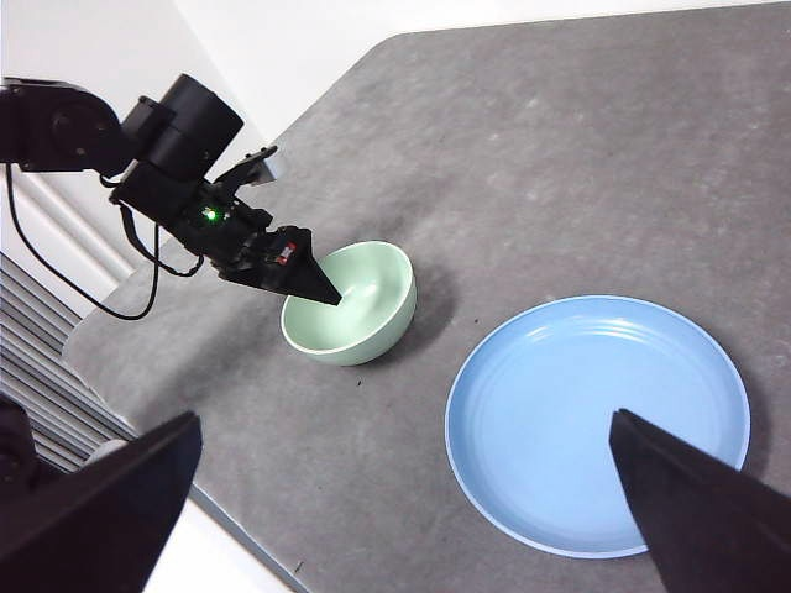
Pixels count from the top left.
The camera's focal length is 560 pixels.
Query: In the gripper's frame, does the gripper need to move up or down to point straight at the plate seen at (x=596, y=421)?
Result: Down.
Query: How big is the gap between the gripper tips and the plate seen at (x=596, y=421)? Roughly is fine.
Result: 310 millimetres.
